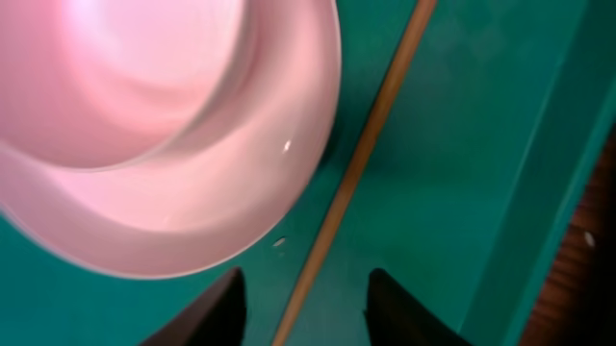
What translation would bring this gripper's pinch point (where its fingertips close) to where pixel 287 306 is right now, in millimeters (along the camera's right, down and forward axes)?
(-9, 34, 65)

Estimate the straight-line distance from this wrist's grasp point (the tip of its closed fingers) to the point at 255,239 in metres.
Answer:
0.045

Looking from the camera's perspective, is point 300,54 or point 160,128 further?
point 160,128

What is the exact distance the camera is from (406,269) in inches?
5.80

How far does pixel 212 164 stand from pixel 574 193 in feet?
0.495

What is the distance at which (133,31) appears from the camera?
144 millimetres

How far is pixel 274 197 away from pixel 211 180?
0.035m

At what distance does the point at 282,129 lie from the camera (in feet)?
0.446

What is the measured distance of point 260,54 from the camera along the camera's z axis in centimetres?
13.4

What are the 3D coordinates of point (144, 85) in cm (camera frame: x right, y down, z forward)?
(-7.7, -4.2, 14.8)

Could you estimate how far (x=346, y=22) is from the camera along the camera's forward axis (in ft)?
0.445

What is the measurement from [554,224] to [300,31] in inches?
4.95

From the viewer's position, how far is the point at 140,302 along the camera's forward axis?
0.574 feet

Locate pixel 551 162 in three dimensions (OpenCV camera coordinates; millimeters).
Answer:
(100, -4, 125)

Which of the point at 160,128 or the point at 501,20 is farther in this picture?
the point at 160,128

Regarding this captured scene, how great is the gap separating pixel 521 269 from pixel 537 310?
2.8cm

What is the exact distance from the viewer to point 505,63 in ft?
0.422

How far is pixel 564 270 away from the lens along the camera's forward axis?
0.442 ft

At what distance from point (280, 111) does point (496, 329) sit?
0.440ft

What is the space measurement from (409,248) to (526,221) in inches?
1.94

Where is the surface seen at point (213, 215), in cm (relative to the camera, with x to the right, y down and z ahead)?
(-4.3, 2.1, 14.7)

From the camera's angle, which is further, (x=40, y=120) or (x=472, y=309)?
(x=472, y=309)

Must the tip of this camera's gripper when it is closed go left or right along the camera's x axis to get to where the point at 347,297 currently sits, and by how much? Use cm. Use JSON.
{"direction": "right", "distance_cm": 2.1}

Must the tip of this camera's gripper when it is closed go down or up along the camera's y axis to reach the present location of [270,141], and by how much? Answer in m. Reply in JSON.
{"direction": "up", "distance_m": 0.048}

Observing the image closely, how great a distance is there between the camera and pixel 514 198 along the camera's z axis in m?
0.135
